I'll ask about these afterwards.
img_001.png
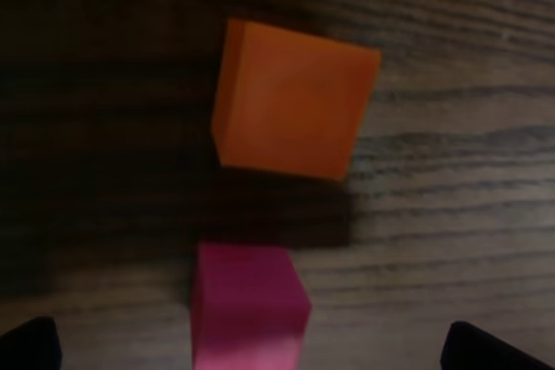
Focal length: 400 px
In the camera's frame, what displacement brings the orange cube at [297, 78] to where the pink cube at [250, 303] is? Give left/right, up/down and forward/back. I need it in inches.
left 0.3 in / down 1.8 in / forward 0.8 in
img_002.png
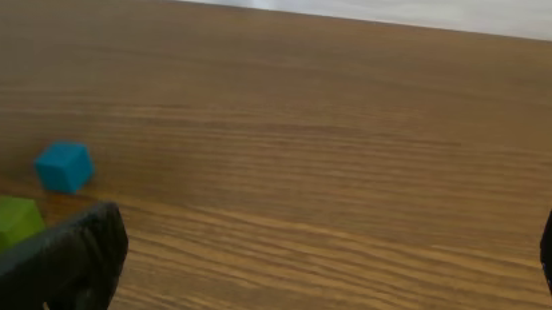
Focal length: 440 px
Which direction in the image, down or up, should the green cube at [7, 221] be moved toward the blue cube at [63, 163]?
up
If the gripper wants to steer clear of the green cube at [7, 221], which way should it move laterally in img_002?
right
